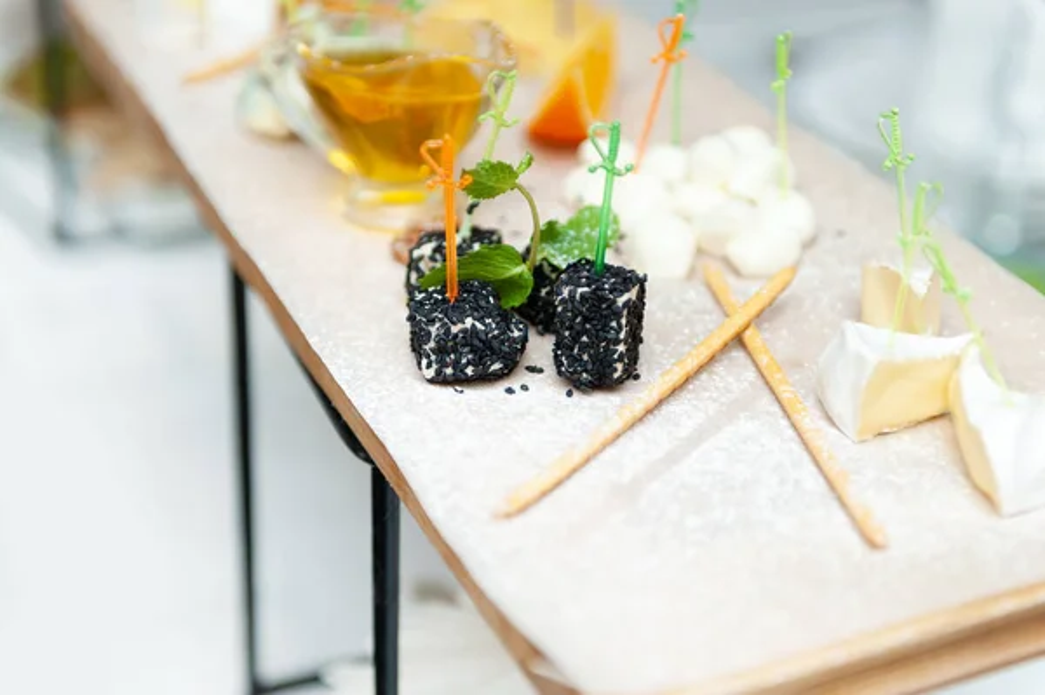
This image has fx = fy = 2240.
Of the orange cocktail skewer at (446, 199) and the orange slice at (579, 89), the camera is farther from the orange slice.
In camera coordinates, the point at (901, 553) has a depth of 62.8 cm.
The depth of the point at (528, 384) is 70.2 cm.
The distance of the point at (889, 591) from the orange slice at (579, 89) is about 31.2 cm.
